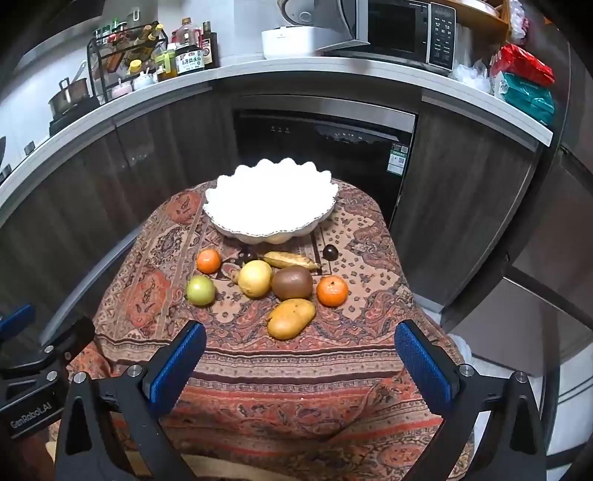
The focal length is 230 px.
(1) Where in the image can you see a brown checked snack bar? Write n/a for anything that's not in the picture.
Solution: n/a
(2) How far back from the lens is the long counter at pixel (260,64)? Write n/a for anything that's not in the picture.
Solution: Relative to the camera, the long counter at pixel (260,64) sits at a depth of 46.3 cm.
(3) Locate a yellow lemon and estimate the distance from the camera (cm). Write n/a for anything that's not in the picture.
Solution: (255,278), 33.4 cm
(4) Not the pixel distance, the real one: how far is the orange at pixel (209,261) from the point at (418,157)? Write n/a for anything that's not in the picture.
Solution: A string stretched from the orange at pixel (209,261) to the point at (418,157) would measure 53.3 cm.
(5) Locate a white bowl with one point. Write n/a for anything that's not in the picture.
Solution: (270,199)
